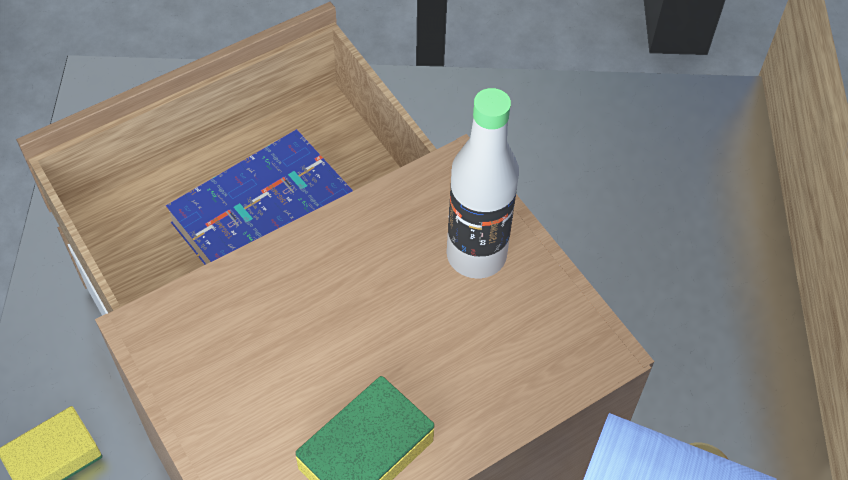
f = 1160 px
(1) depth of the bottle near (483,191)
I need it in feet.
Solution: 3 ft.
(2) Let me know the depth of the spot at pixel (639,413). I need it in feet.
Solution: 5 ft.
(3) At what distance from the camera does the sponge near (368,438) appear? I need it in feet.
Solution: 3 ft.
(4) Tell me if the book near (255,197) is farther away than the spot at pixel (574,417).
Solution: Yes.
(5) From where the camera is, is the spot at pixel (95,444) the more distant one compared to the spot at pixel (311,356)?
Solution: Yes.
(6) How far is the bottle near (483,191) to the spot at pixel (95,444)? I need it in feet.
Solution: 2 ft.
